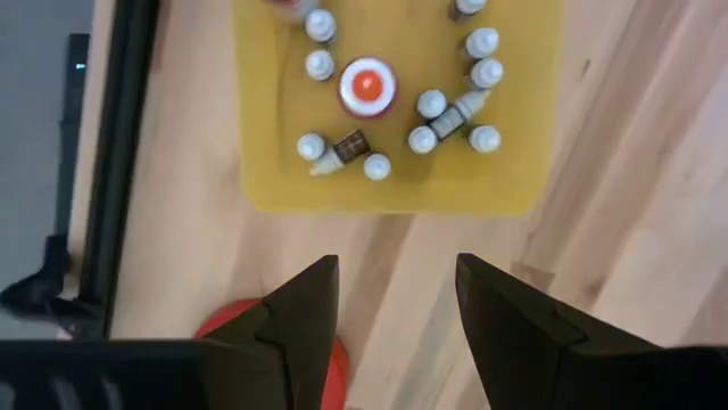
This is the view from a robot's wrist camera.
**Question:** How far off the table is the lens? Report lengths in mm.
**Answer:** The camera is at 286 millimetres.

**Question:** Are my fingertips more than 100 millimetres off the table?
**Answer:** yes

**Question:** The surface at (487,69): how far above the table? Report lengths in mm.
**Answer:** It's 44 millimetres up.

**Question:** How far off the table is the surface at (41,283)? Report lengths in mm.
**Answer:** It's 33 millimetres up.

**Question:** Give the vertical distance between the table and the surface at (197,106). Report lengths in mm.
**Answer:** It's 0 millimetres up.

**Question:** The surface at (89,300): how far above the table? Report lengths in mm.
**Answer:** Its height is 18 millimetres.

